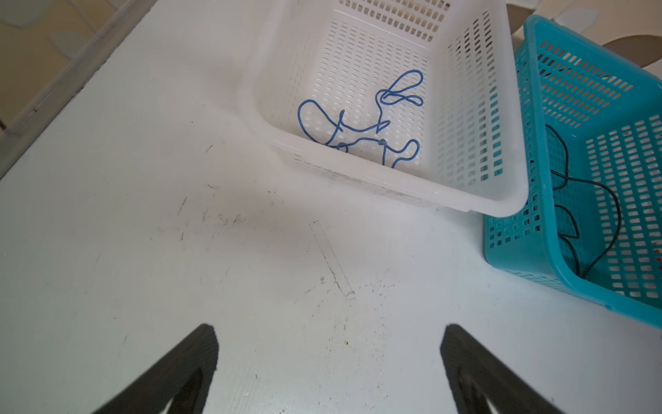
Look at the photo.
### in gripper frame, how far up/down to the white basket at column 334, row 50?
up by 127 mm

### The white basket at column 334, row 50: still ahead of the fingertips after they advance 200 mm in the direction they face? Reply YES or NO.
YES

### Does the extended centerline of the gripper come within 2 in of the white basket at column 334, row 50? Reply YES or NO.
NO

